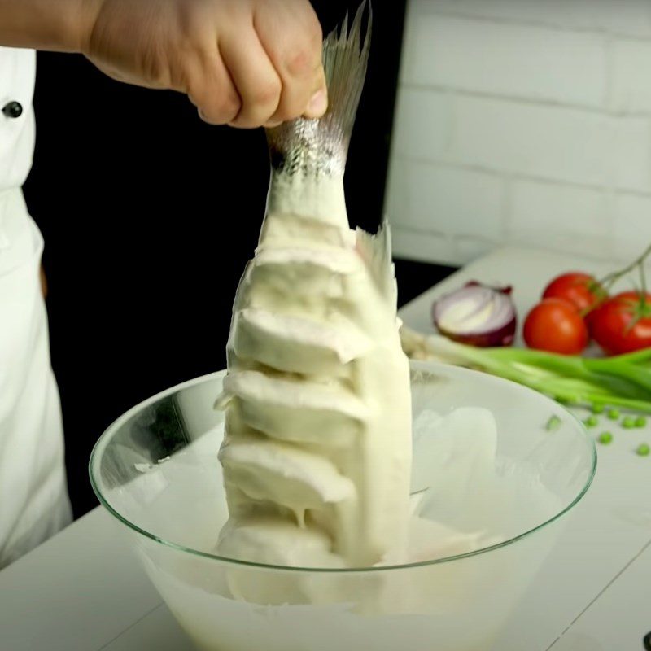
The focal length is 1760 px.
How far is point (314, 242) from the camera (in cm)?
87.6
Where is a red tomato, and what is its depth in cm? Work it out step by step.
Location: (556, 328)
Endpoints: (526, 317), (587, 338)
Size in the image = sqrt((587 - 526)**2 + (338 - 317)**2) = 65 px
Real size ~ 5.3 cm
Distance from the camera = focal length * real size / size in the image = 1760 * 5.3 / 65 = 143.5 cm
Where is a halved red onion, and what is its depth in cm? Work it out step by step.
Location: (477, 316)
Endpoints: (432, 311), (516, 320)
Size in the image = sqrt((516 - 432)**2 + (320 - 311)**2) = 84 px
Real size ~ 7.0 cm
Distance from the camera = focal length * real size / size in the image = 1760 * 7.0 / 84 = 146.7 cm
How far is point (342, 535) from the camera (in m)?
0.888
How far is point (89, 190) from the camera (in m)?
1.823
